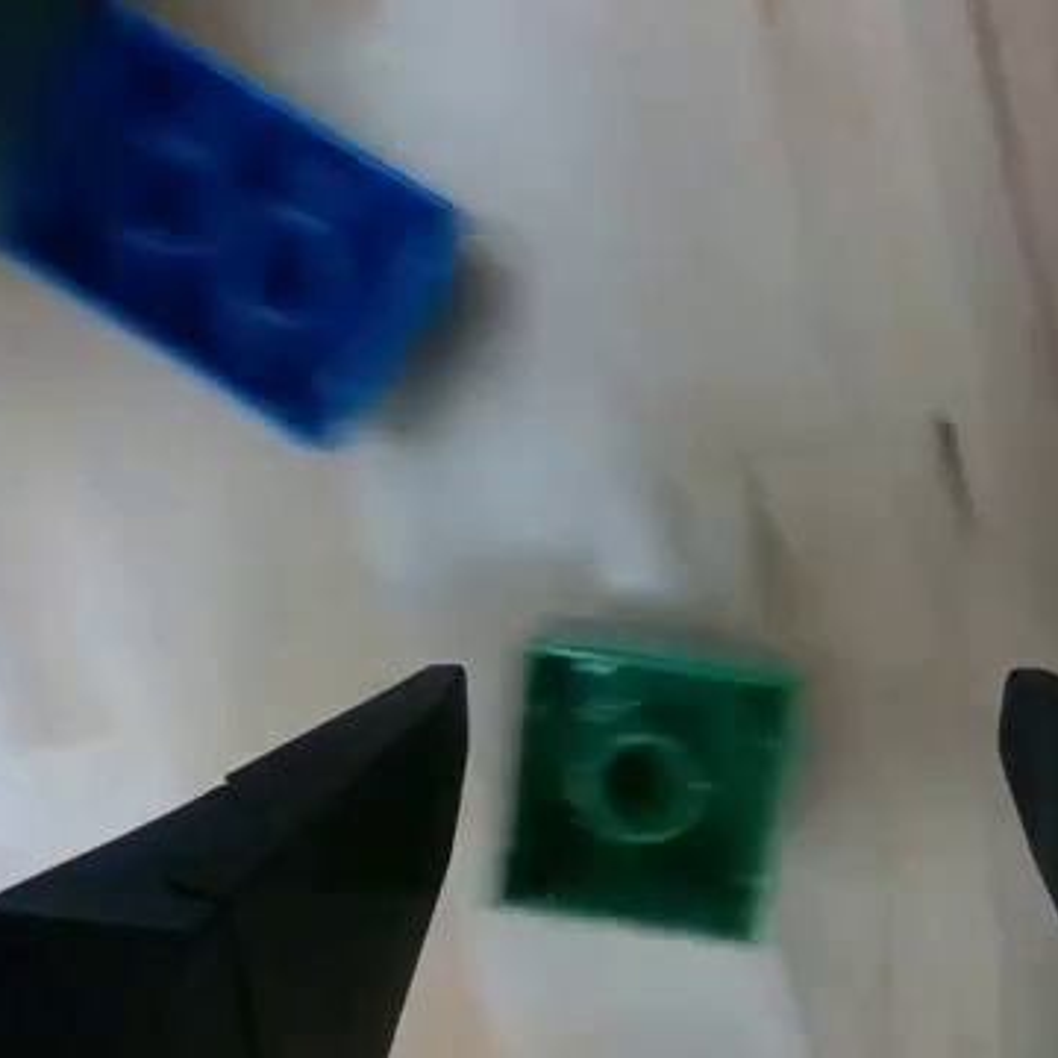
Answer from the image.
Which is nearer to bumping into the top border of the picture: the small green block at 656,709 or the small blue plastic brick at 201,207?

the small blue plastic brick

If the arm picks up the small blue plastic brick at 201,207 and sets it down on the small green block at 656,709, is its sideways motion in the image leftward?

no

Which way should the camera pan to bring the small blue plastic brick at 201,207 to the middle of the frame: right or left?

left

